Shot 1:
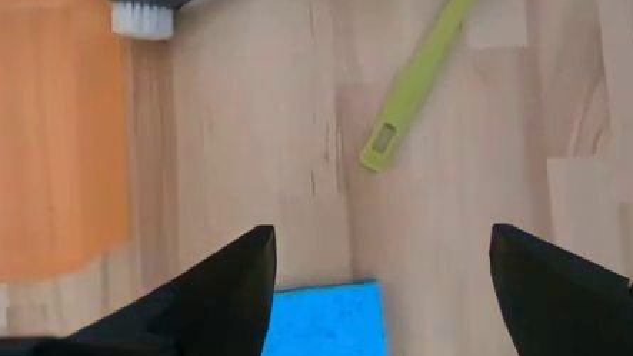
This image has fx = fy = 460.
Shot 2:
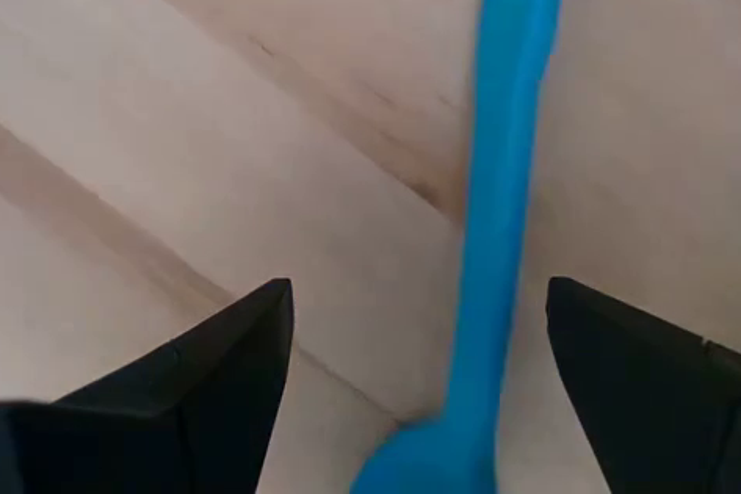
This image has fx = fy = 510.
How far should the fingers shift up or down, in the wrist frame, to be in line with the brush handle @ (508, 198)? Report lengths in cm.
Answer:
2.0 cm up in the wrist view.
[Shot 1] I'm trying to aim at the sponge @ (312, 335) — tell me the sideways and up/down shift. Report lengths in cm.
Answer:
Approximately 3.2 cm left and 14.3 cm down.
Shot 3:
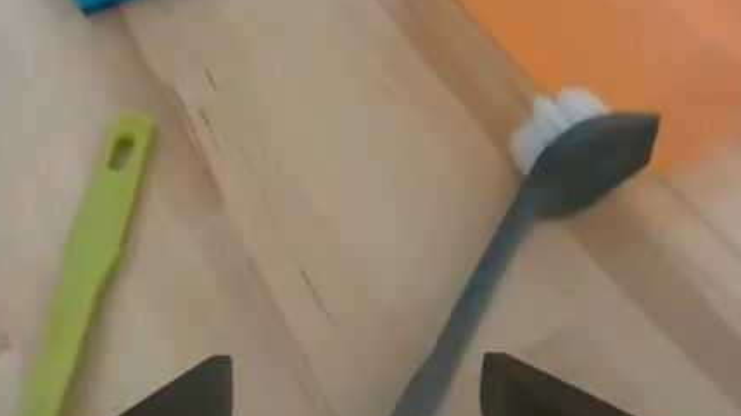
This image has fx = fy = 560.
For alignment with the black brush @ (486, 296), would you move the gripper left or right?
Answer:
The black brush @ (486, 296)? right.
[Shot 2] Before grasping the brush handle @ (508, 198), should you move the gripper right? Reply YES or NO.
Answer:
YES.
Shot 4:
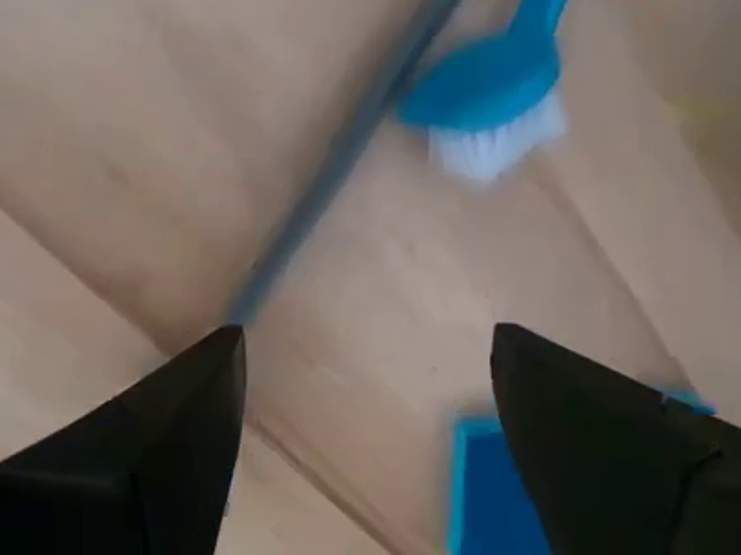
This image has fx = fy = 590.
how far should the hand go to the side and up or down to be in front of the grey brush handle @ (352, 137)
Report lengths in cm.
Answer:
0.0 cm left and 2.6 cm up should do it.
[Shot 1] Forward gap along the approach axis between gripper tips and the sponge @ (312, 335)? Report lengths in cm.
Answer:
14.1 cm from the fingertips.
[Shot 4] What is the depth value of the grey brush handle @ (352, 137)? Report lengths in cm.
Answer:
I'd say 18.4 cm.
